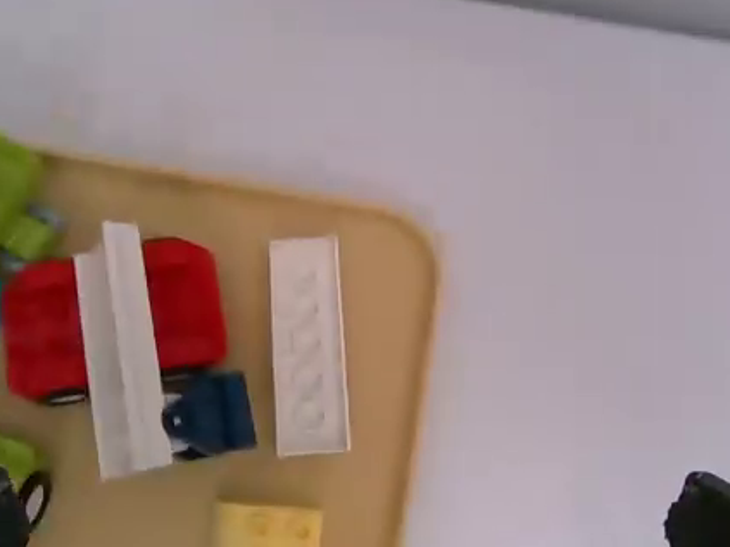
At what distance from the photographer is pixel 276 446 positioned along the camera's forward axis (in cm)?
29.1

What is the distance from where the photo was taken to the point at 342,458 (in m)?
0.300

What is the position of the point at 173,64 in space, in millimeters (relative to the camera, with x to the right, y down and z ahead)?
(-99, -108, 344)

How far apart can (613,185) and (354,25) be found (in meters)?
0.156

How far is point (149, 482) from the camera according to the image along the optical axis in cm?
29.6

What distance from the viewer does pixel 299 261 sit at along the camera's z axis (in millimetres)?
310

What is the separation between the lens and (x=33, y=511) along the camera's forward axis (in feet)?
0.925

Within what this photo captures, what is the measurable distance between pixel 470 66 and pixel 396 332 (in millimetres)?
145

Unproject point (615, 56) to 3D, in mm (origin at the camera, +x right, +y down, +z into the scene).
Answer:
(131, -114, 355)

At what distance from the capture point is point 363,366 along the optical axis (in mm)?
310

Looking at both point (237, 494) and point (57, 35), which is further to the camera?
point (57, 35)

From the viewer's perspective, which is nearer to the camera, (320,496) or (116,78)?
(320,496)

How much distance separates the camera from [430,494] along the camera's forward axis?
0.984 feet

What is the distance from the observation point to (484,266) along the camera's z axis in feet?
1.067

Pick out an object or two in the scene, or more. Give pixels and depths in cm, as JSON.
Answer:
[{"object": "long white brick", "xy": [309, 344], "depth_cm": 30.2}, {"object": "yellow brick", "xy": [270, 546], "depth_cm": 27.3}]

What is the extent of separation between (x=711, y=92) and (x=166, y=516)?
339 millimetres

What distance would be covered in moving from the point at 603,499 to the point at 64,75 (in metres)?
0.333
